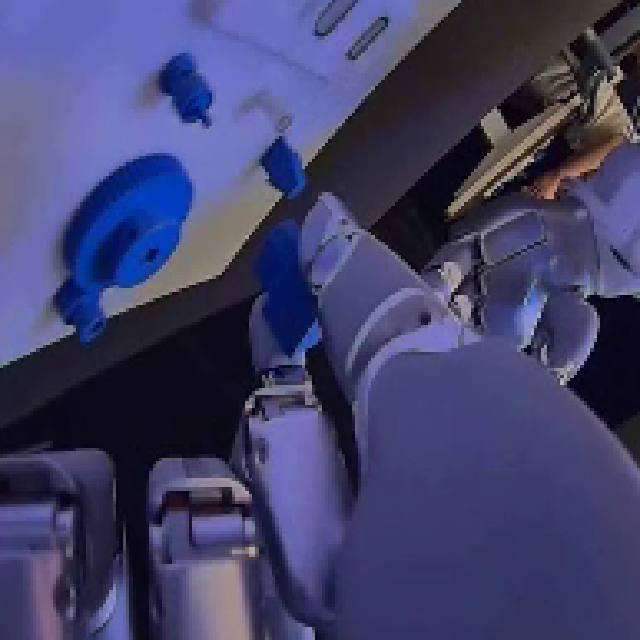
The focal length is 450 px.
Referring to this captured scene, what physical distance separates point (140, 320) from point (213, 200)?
111mm

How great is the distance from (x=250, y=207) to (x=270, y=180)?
0.051 meters

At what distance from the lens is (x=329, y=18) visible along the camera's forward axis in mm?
171

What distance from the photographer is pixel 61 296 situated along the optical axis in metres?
0.193

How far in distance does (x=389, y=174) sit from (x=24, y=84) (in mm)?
462

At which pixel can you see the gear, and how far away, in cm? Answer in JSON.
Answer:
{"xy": [121, 240], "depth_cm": 17.8}

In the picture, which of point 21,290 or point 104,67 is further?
point 21,290

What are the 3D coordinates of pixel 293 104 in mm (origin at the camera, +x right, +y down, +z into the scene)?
(-15, -90, 227)

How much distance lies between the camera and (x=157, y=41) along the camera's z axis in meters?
0.132

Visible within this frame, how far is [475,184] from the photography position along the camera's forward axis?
1.546 meters

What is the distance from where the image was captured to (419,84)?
335 mm

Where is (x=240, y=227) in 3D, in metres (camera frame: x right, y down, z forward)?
(-0.057, -0.053, 0.319)

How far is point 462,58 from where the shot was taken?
344mm

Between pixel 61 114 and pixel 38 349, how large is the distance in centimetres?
14.3

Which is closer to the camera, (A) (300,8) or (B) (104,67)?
(B) (104,67)

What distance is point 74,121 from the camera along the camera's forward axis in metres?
0.130

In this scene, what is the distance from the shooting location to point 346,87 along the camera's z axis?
25.3 centimetres
